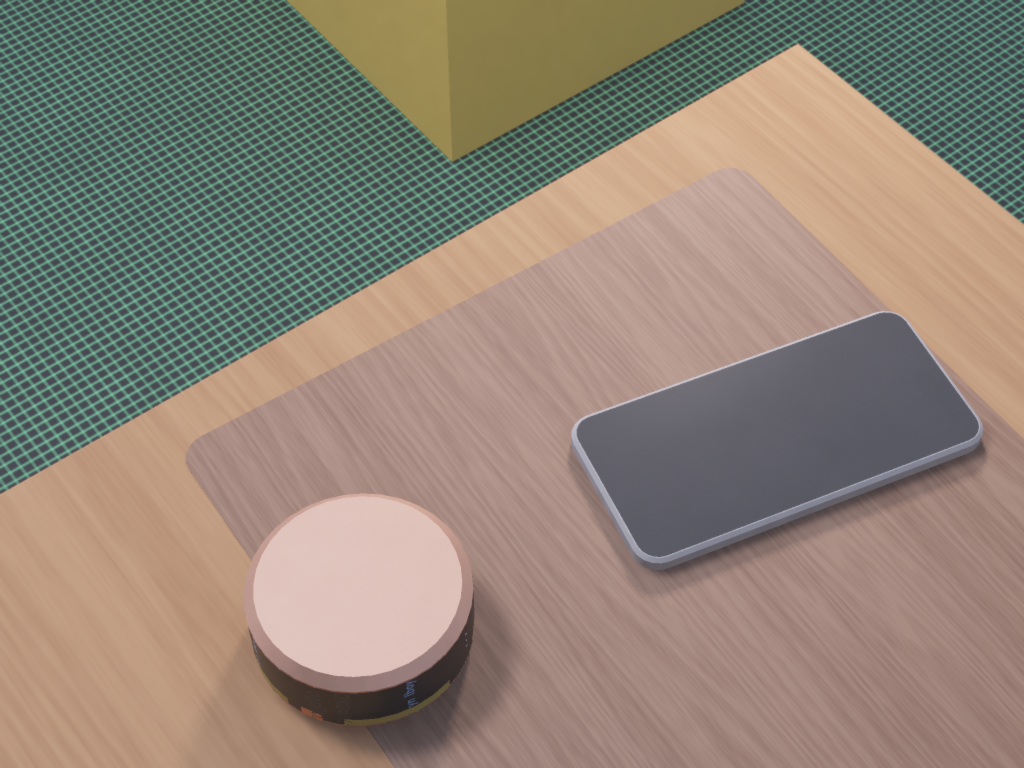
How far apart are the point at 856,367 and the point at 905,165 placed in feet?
0.430

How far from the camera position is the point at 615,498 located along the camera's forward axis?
2.398 ft

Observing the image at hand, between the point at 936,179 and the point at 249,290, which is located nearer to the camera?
the point at 936,179

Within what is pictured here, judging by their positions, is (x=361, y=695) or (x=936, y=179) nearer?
(x=361, y=695)

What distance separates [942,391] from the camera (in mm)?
763

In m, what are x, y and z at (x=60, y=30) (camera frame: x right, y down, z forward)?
(-0.541, -0.424, 2.198)

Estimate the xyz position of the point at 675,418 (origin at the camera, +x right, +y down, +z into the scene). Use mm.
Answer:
(67, 14, 754)

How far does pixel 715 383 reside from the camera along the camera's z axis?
765 millimetres

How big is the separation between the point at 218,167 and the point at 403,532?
1.433 m

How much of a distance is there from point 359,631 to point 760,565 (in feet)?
0.540

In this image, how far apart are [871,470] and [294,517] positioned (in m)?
0.232

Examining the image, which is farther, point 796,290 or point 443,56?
point 443,56

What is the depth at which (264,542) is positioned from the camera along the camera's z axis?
69.0cm

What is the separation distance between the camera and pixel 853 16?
221.1cm

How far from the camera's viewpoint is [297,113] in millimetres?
2113

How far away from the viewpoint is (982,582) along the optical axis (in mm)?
717

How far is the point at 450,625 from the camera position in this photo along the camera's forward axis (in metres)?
0.666
